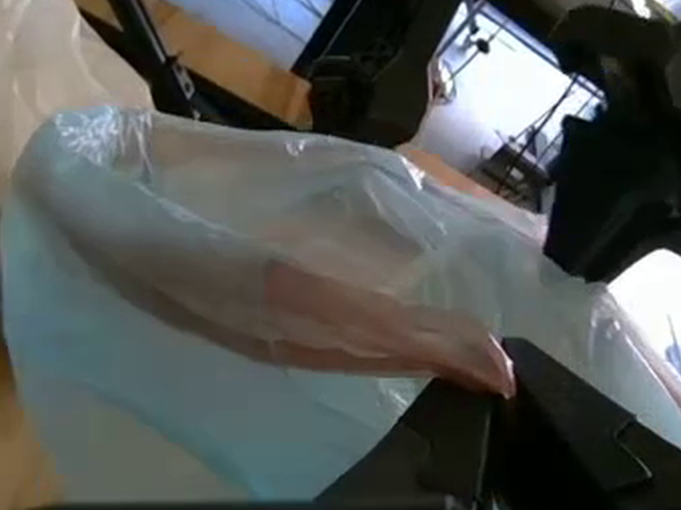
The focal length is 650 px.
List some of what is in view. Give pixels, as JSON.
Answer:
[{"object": "bag", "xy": [301, 299]}]

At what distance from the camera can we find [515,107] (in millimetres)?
2868

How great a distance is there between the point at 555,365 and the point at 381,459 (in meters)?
0.036

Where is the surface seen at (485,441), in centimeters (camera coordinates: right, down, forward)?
(1.6, 2.0, 6.9)

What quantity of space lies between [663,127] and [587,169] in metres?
0.037

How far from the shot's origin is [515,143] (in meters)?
2.594

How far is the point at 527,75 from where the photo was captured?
3098mm

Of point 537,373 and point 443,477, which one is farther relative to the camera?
point 537,373

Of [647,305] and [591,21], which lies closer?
[591,21]

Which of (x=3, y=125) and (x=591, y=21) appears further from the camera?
(x=3, y=125)

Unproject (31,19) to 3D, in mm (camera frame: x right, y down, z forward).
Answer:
(-192, -149, 441)

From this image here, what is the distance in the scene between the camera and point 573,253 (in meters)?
0.272

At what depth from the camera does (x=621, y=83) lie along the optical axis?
24.2 centimetres

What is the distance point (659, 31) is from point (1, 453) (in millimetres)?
415

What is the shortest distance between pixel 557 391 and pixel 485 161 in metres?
2.485

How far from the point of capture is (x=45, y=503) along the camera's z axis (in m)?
0.404

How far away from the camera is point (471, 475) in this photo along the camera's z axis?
61mm

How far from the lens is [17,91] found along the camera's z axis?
0.421 metres
